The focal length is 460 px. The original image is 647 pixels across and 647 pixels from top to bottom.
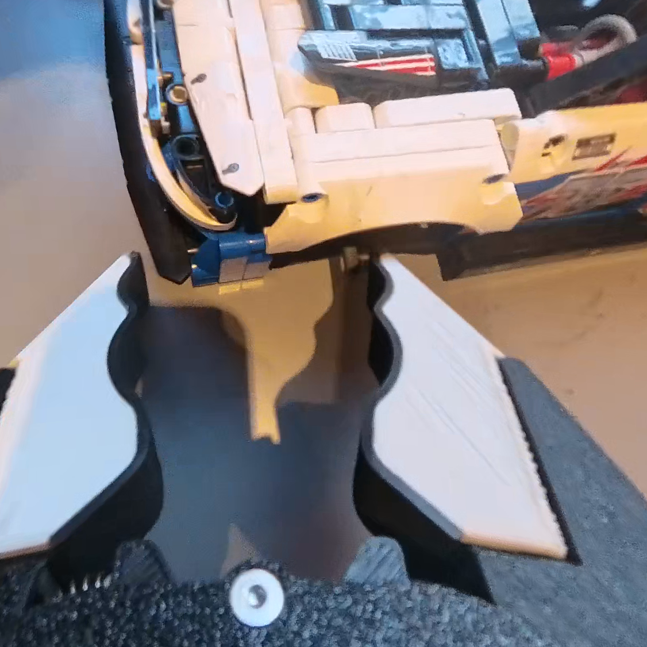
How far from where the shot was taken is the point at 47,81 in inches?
5.91

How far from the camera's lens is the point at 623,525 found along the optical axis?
71mm

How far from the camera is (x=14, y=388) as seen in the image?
7.7cm

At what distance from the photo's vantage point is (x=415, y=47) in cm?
12.5

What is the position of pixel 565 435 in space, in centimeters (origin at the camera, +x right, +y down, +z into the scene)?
(3.9, 1.8, 8.4)

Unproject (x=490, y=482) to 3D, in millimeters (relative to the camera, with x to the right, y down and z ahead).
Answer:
(24, 23, 75)

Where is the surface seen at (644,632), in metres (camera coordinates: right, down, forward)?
(0.035, 0.035, 0.060)

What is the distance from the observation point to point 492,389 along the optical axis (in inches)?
3.60

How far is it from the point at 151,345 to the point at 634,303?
174mm

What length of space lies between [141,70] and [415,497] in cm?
12.9

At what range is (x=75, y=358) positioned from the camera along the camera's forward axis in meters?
0.086

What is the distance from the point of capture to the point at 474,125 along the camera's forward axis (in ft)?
0.416

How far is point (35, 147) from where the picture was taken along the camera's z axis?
145mm

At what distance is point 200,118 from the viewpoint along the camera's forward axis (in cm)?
11.2
